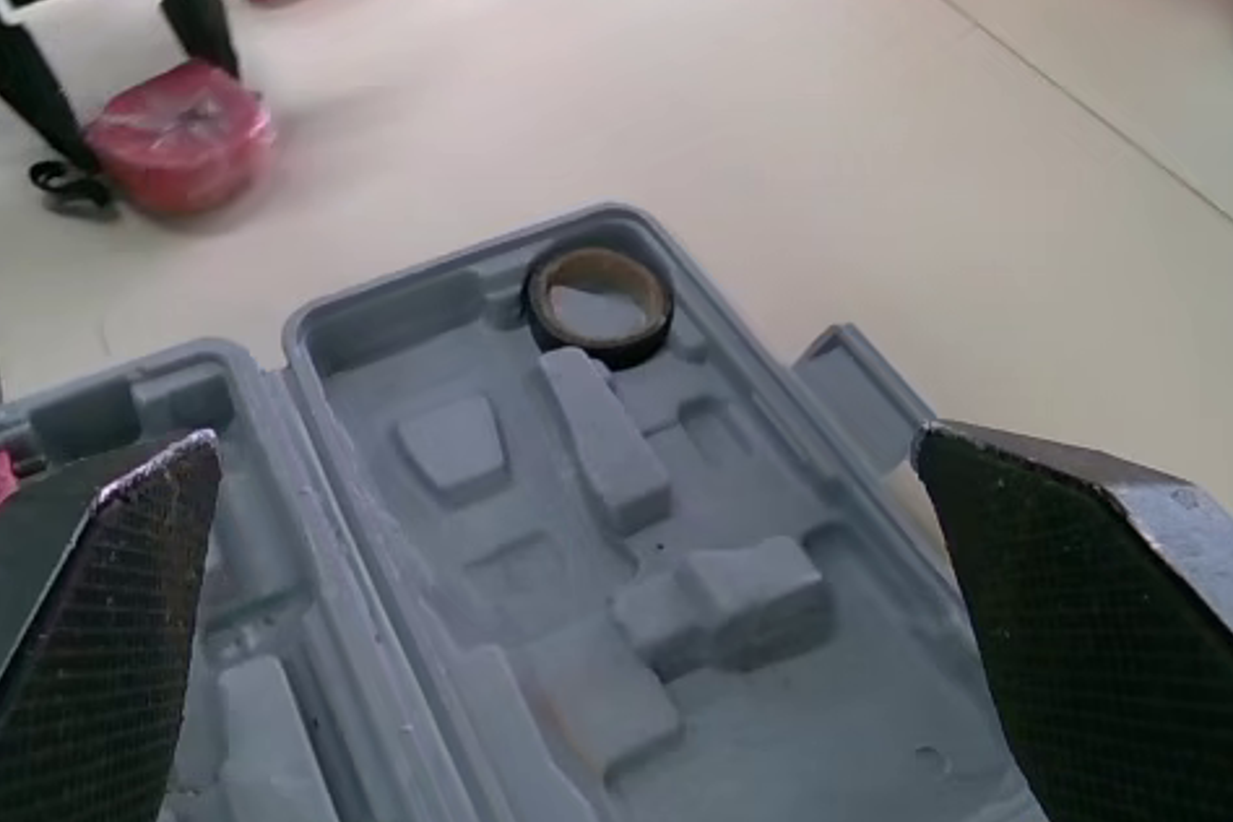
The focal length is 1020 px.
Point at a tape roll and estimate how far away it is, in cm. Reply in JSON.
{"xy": [596, 300], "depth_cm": 30.7}
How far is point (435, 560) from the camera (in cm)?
25.7
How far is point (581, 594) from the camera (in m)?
0.249
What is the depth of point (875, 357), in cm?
26.0
